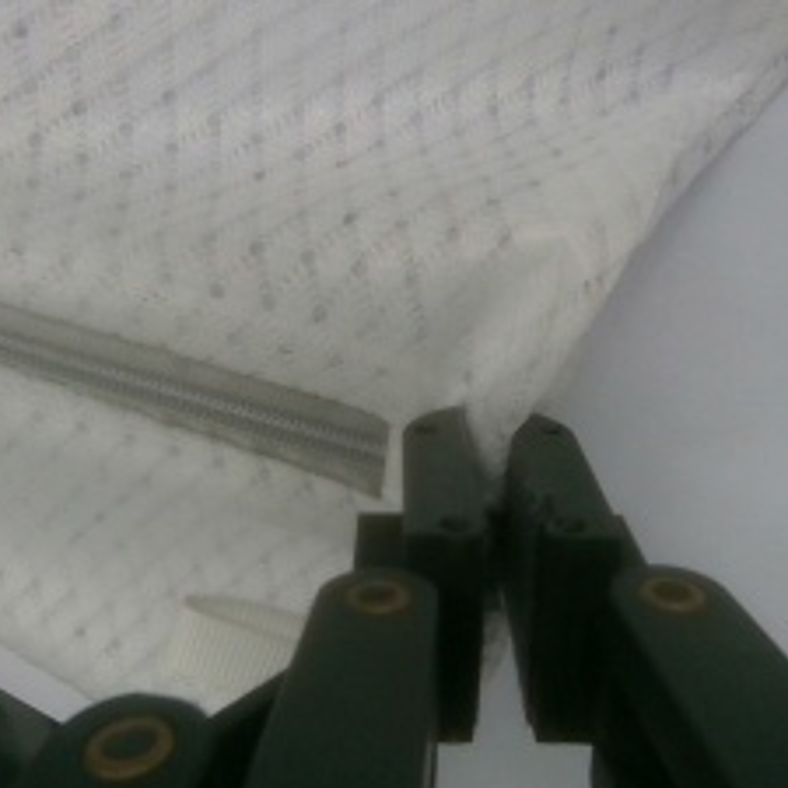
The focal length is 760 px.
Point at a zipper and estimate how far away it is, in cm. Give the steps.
Location: (19, 358)
Edge pixels: (16, 369), (36, 313)
Span in the image = √((36 − 16)² + (369 − 313)²) = 59 px
Real span ≈ 1.1 cm
Depth = focal length × real span ÷ span in the image = 760 × 1.1 ÷ 59 = 14.2 cm
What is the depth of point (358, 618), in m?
0.068
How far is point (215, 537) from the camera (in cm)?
13.4
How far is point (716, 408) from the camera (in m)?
0.144
